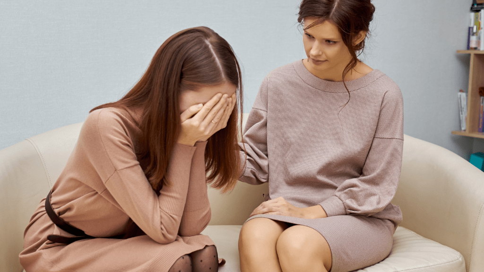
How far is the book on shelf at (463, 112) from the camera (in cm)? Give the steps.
Endpoints: (462, 89), (464, 130)
True span ≈ 27.8 cm
Span in the image = √((464 − 462)² + (130 − 89)²) = 41 px
Focal length ≈ 390 px
Depth = focal length × true span ÷ span in the image = 390 × 27.8 ÷ 41 = 264.4 cm
